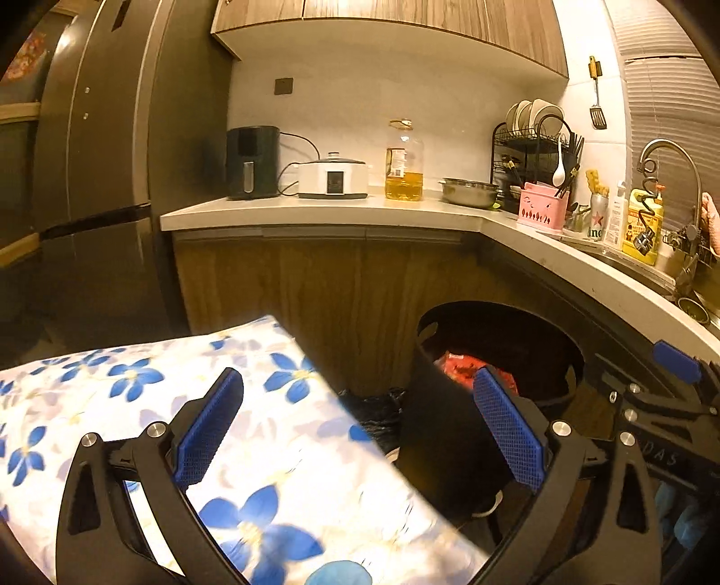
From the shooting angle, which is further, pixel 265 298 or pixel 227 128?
pixel 227 128

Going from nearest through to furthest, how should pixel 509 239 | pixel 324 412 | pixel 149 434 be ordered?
pixel 149 434 → pixel 324 412 → pixel 509 239

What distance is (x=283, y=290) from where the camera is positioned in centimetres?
82.2

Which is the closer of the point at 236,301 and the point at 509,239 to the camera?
the point at 509,239

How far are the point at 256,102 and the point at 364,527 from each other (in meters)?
1.469

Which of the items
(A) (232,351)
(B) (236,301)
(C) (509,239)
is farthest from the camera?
(B) (236,301)

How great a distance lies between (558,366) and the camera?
0.304 metres

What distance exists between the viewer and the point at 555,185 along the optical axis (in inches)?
31.70

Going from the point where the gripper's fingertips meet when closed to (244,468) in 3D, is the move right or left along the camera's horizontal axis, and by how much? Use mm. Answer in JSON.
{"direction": "left", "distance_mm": 106}

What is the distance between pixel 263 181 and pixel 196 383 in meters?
0.876

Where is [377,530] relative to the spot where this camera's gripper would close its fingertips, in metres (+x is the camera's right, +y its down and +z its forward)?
(0.016, 0.156, 0.033)

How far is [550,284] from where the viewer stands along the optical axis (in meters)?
0.480

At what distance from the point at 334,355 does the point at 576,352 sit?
0.764 meters

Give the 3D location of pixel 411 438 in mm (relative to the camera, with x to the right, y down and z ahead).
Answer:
(70, 188, 325)

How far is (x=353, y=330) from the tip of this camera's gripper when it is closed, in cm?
76.6

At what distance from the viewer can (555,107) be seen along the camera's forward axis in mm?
716

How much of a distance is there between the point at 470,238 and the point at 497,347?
480mm

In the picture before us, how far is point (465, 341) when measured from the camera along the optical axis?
16.16 inches

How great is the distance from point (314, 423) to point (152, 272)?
0.719 metres

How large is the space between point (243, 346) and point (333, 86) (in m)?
1.216

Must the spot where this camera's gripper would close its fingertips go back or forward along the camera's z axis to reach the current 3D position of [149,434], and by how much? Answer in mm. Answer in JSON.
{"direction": "back", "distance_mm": 73}

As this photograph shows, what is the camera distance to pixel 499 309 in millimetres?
386

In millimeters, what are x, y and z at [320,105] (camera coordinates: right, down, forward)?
(-175, -867, 1056)

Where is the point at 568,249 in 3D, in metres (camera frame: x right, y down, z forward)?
(0.423, -0.089, 0.437)

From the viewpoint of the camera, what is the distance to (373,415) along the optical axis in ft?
2.646

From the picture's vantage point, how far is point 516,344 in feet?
1.249

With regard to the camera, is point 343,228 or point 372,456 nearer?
point 372,456
